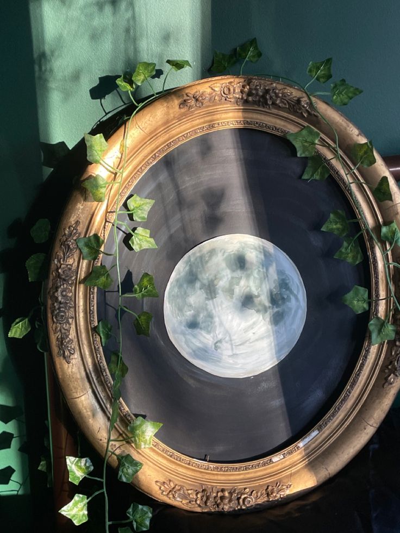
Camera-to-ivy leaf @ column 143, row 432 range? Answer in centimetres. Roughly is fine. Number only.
110
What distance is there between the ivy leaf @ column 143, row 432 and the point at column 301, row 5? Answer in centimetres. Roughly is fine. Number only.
70
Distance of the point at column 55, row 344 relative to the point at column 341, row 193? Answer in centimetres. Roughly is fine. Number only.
49
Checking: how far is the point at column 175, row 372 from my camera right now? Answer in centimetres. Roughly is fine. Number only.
114
